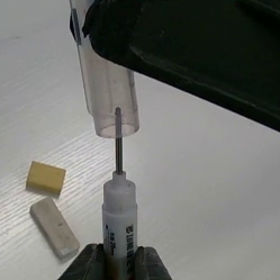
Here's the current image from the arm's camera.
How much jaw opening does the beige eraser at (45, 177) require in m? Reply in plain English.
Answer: A grasp on the beige eraser at (45, 177) requires a jaw opening of about 0.032 meters.
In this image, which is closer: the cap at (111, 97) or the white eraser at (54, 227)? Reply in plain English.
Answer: In the depth comparison of the cap at (111, 97) and the white eraser at (54, 227), the closer one is the cap.
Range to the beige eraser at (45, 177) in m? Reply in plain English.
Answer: The beige eraser at (45, 177) is at a depth of 0.399 meters.
